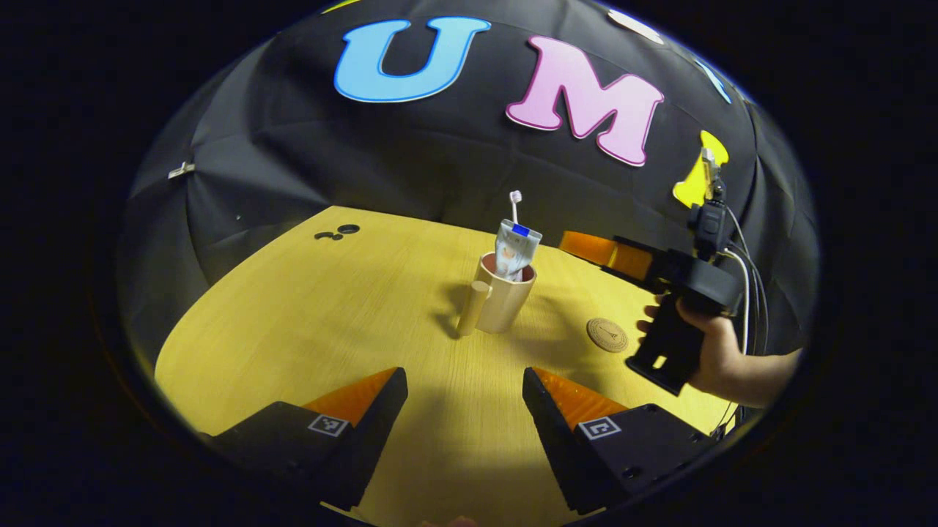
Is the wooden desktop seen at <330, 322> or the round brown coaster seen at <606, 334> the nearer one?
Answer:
The wooden desktop.
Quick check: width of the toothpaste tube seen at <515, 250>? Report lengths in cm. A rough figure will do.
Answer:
5 cm.
